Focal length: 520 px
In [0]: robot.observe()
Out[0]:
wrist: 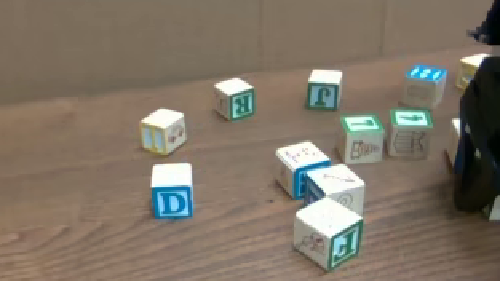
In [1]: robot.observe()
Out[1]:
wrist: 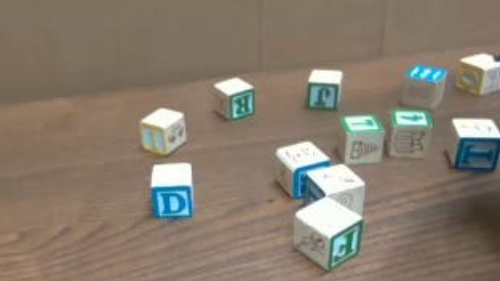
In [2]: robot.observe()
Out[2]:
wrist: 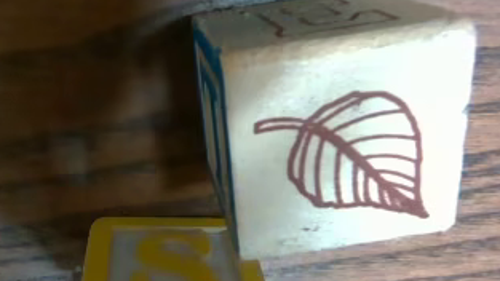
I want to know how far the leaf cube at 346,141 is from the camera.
68 mm
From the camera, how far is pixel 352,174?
70 mm
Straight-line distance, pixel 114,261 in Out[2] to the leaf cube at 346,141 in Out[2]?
44 mm
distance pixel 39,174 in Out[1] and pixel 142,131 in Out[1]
102 mm
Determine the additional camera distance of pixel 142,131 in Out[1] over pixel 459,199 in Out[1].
62 mm
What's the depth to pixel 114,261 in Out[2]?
86 mm
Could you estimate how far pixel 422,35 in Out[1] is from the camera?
672 mm
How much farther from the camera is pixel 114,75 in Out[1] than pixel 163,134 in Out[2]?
522 mm
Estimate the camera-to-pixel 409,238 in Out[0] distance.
367 mm
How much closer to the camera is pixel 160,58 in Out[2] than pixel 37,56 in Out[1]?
498 mm
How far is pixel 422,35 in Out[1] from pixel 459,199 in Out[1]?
321 mm
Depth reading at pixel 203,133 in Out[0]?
504 mm
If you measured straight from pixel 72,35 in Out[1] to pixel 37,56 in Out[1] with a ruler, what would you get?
50 mm
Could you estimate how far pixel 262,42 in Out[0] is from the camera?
632 mm
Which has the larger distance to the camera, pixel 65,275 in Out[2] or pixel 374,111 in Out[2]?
pixel 65,275 in Out[2]
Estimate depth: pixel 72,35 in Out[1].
583 mm
